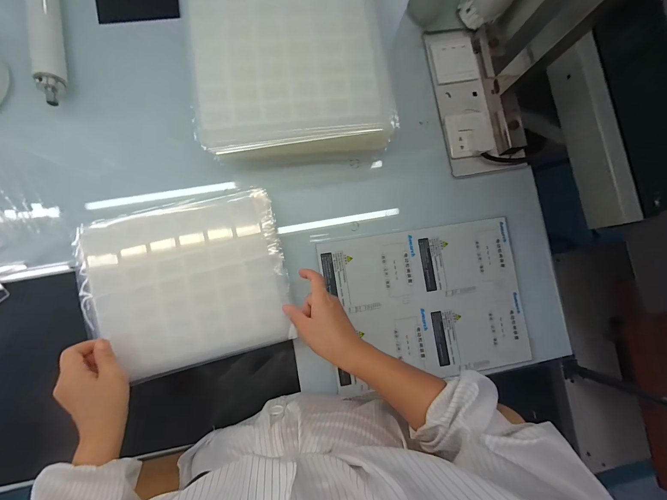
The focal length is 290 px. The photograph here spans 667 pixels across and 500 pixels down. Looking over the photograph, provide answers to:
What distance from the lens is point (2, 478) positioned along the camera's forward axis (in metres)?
0.474

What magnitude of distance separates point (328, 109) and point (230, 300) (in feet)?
1.053

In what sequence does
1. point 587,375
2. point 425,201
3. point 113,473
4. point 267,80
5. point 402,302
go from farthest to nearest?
1. point 587,375
2. point 425,201
3. point 402,302
4. point 267,80
5. point 113,473

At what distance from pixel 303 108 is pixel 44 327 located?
1.944 ft

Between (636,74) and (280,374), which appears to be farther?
(636,74)

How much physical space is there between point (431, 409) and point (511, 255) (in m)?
0.365

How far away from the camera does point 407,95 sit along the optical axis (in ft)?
1.882

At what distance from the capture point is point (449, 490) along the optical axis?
0.657 ft

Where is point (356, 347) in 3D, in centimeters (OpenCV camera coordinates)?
(2.9, 12.4, 36.8)

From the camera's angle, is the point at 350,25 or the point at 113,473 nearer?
the point at 113,473

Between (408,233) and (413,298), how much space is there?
120mm

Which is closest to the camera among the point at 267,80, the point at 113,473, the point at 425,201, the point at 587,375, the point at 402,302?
the point at 113,473

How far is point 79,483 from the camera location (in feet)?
0.999

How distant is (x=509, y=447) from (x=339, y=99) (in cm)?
46.7

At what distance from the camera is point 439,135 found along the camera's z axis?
0.567m

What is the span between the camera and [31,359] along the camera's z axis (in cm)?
51.0

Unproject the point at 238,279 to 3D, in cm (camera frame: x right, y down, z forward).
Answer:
(-14.4, 4.5, 44.4)

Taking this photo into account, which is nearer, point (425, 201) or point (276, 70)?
point (276, 70)

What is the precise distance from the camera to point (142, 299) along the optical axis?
0.425 m

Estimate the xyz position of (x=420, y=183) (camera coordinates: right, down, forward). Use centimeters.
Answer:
(17.3, -13.1, 57.6)

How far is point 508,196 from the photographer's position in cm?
55.7

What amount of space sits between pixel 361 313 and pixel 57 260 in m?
0.542

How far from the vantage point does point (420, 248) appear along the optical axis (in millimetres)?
538
